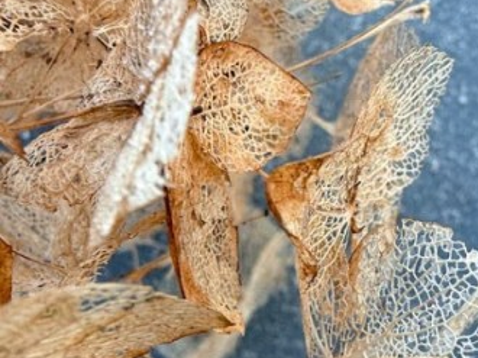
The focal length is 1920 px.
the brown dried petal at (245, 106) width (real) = 1.2 centimeters
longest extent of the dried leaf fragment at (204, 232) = 1.9 centimeters
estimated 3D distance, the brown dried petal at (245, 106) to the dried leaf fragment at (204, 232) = 1.3 centimeters
